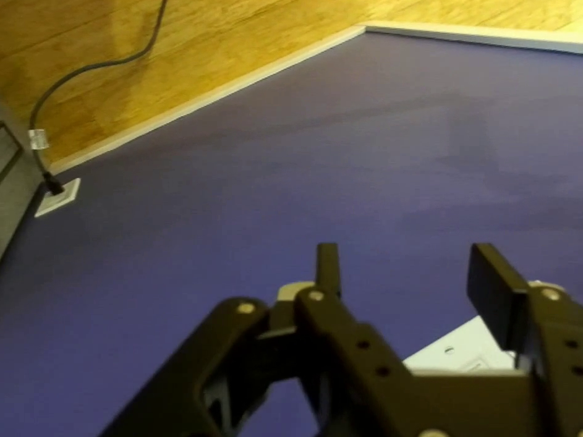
1. what is distance between the spot at x=57, y=198 and the point at x=47, y=258
29.4 cm
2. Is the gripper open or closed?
It looks open.
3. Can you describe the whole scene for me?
A dark gripper is in front of a large blue-purple surface, with a white plate partly hidden behind it. Pale trim runs along the edge of that surface, with yellowish wood beyond it. On the left, a dark cord is plugged into a small white plate next to a grey object.
4. Say how far the spot at x=450, y=349 is from the point at x=88, y=373.
33.9 cm
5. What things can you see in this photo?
A dark gripper, a blue-purple surface with pale trim, a yellowish wood surface, a dark cord plugged into a white plate, another white plate partly behind the gripper, and part of a grey object at the left edge.
